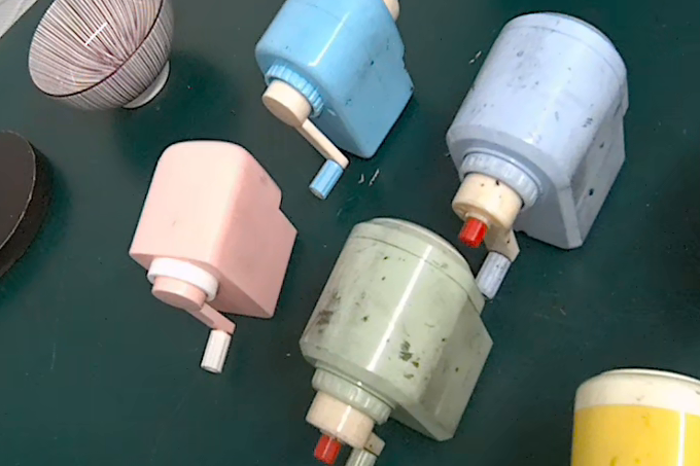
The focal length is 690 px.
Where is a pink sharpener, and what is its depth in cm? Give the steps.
Location: (215, 231)
Endpoints: (160, 158), (268, 317)
Apparent size = √((268 - 160)² + (317 - 158)²) = 192 px
Physical size ≈ 9.5 cm
Distance from the camera = focal length · physical size / apparent size = 690 · 9.5 / 192 = 34.1 cm
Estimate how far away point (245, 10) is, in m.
0.499
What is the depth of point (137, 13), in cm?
50.7
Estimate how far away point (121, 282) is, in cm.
44.1
